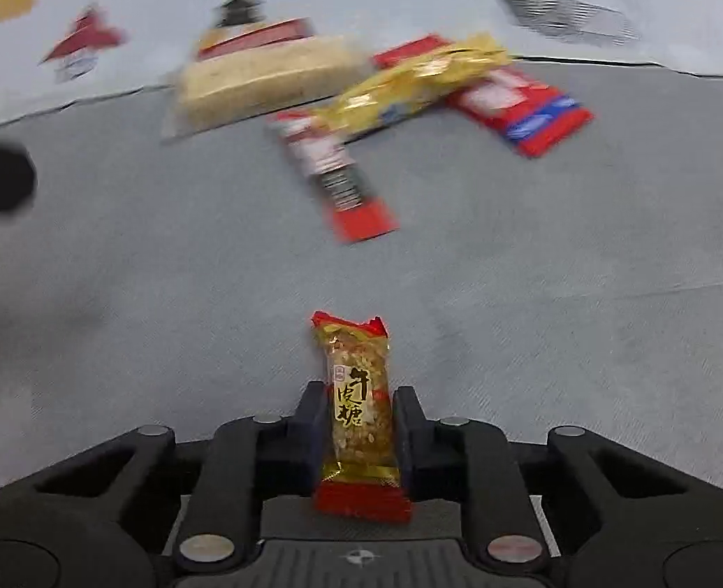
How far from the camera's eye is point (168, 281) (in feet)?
0.728

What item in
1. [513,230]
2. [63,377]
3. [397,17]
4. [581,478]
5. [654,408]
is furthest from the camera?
[397,17]

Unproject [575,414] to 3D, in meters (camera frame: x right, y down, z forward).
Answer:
(0.076, 0.043, 0.172)

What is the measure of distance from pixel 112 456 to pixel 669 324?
0.207m

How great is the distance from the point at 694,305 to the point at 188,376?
0.215 metres

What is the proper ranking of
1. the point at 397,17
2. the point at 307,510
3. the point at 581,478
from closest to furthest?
the point at 581,478, the point at 307,510, the point at 397,17

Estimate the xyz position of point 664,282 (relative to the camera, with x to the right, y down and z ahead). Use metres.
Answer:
(0.136, -0.004, 0.207)

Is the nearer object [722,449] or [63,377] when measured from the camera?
[722,449]

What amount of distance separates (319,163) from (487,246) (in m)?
0.095

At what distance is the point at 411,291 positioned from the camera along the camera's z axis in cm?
21.2

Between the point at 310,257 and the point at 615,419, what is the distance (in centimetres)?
14.1

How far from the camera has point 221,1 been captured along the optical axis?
358 mm

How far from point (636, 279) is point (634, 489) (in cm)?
16.0

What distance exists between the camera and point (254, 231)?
23.9 centimetres

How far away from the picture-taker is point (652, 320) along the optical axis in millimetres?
195

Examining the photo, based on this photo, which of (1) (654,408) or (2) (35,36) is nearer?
(1) (654,408)

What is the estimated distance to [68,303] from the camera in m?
0.217

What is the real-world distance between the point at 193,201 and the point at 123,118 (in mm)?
119

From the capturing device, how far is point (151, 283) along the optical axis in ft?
0.728

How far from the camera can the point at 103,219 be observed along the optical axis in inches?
9.97

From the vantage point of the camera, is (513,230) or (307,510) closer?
(307,510)

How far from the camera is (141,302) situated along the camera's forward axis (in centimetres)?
21.5

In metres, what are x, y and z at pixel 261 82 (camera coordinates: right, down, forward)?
(-0.059, -0.123, 0.285)
